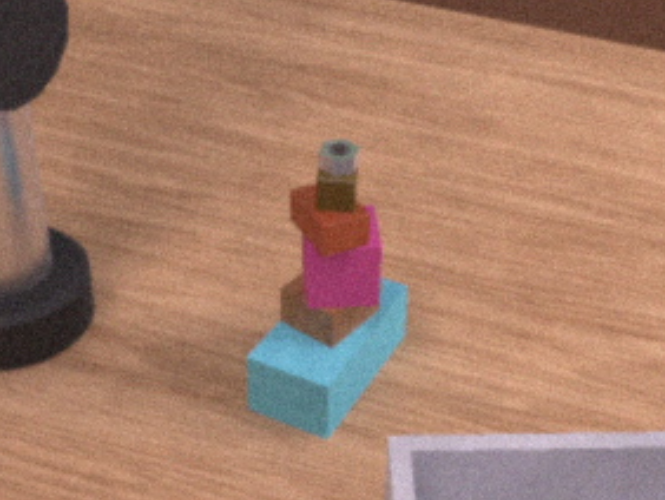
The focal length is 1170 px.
> distance camera the cube at pixel (336, 192)
I need it in centimeters. No need to be exact. Don't use digits.
fifty-one centimetres
> How long would a straight line from the cube at pixel (336, 192) to the block at pixel (319, 371) be, in centimeters? No need to be exact. Don't use digits.
nine centimetres
> For the surface at (251, 279) and the surface at (293, 326), which is farther from the camera?
the surface at (251, 279)
